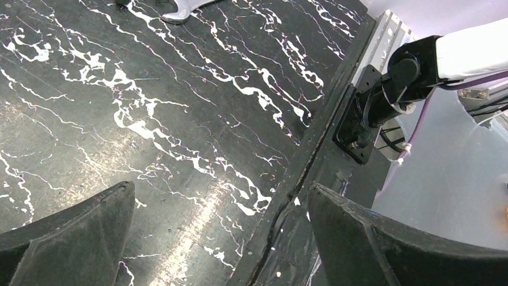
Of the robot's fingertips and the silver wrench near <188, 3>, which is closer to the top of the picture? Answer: the silver wrench near <188, 3>
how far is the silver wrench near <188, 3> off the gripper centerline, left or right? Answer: left: 1.9 inches
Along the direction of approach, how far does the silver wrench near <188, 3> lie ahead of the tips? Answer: 13.8 inches
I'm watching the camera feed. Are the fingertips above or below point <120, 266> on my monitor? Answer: above
